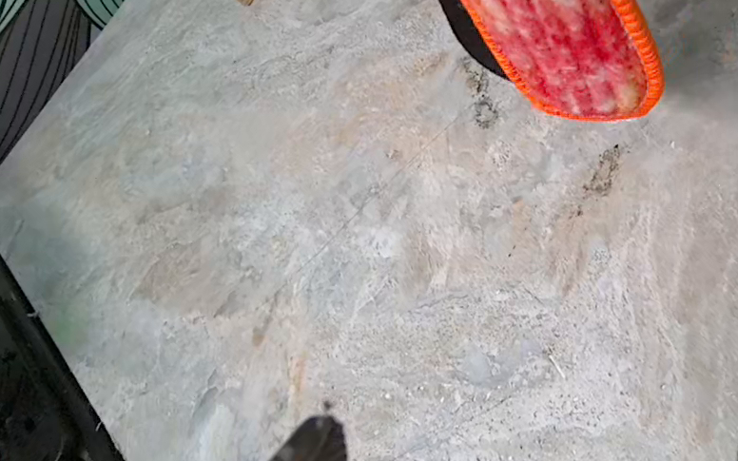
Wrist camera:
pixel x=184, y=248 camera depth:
48.5 centimetres
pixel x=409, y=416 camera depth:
32.4 centimetres
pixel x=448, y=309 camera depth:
33.1 centimetres
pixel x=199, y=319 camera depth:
44.5 centimetres
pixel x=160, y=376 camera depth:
44.7 centimetres
